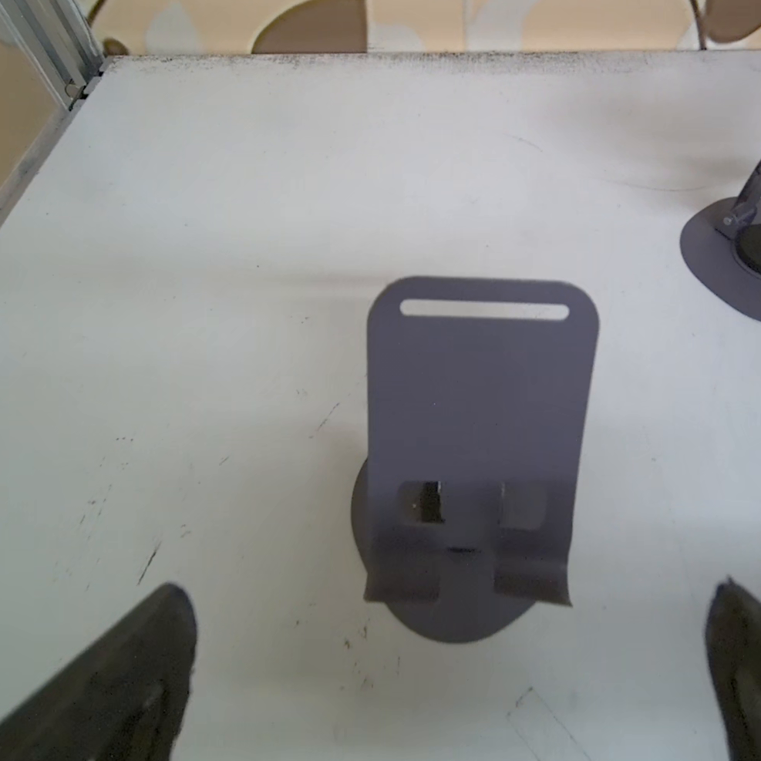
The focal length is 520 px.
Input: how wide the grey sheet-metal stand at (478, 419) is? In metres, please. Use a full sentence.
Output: The estimated width of the grey sheet-metal stand at (478, 419) is 0.056 metres.
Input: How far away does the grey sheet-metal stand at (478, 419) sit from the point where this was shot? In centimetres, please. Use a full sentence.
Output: The grey sheet-metal stand at (478, 419) appears at a camera distance of 13.3 centimetres.
